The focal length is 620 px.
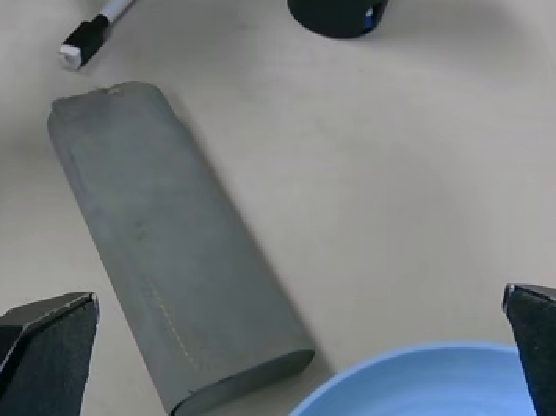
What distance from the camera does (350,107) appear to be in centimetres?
33.5

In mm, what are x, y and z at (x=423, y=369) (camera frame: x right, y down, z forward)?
(54, 61, 229)

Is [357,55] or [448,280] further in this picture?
[357,55]

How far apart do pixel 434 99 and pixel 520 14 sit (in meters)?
0.113

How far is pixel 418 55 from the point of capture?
370 mm

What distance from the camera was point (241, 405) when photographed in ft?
0.745

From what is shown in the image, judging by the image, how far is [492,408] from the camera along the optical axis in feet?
0.759

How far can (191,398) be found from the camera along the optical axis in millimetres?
207

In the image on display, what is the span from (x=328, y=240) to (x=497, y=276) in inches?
3.03

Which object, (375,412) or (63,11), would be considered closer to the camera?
(375,412)

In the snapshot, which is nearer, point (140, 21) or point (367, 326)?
point (367, 326)

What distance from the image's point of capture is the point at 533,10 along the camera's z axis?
41.7 centimetres

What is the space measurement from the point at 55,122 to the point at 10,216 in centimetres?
4.8

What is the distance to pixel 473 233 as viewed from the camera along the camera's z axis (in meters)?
0.294

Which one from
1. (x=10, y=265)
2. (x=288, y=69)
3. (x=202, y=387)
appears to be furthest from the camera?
(x=288, y=69)

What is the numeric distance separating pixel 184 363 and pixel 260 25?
0.742ft

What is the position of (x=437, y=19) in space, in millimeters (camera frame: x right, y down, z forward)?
(98, -116, 395)

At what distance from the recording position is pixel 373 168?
1.020 ft

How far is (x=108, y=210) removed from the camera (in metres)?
0.249

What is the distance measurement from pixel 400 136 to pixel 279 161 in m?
0.067

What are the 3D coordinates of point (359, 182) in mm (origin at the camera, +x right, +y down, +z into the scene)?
(39, -12, 304)

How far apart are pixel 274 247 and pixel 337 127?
8.3cm

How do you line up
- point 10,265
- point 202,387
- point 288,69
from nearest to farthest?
point 202,387
point 10,265
point 288,69
